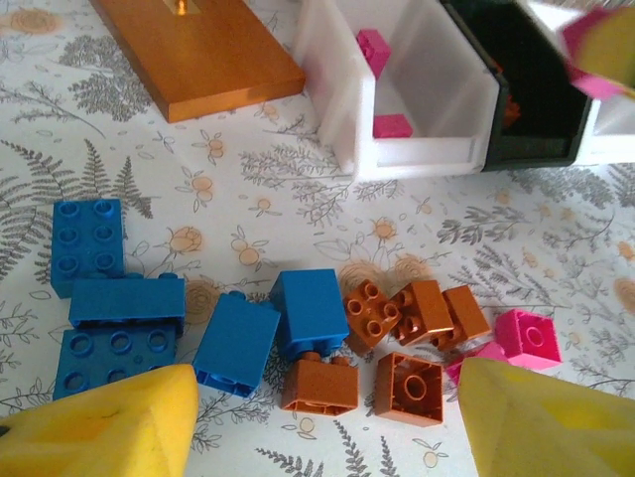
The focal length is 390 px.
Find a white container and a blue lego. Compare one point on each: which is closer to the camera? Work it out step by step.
White container: pixel (435, 81), depth: about 33.7 cm
Blue lego: pixel (230, 360), depth: about 17.7 cm
Compare the depths: 17.7 < 33.7
Closer: blue lego
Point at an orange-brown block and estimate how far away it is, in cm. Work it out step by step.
Position in the image: (409, 385)
Opposite edges: (407, 422), (410, 355)
Size in pixels = sqrt((410 - 407)^2 + (422 - 355)^2) = 67 px
Physical size: about 3.4 cm
Depth = focal length * physical size / size in pixels = 390 * 3.4 / 67 = 19.8 cm
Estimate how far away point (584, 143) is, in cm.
36.0
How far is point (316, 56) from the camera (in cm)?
31.2
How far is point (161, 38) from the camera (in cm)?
29.2
